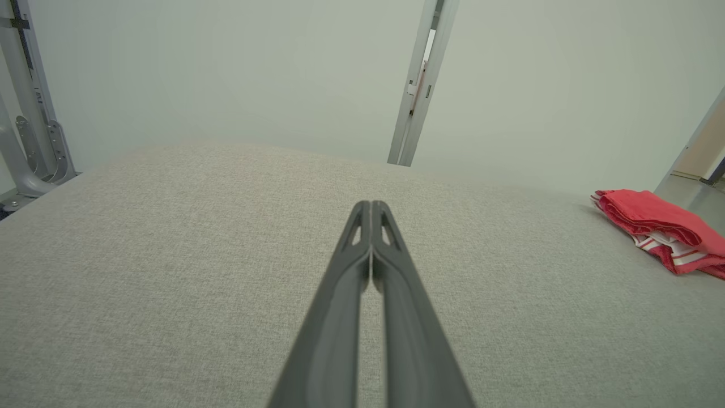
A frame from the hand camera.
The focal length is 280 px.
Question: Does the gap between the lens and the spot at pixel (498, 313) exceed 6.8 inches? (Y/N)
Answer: Y

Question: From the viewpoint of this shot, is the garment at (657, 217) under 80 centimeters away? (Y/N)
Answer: Y

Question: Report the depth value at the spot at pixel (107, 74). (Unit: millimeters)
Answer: Around 714 millimeters.

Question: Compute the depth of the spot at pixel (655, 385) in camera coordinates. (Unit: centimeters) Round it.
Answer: 23 centimeters, roughly.

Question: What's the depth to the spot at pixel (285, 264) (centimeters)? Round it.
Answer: Around 26 centimeters.

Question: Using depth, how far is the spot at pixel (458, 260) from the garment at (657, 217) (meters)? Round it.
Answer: It's about 0.40 meters.

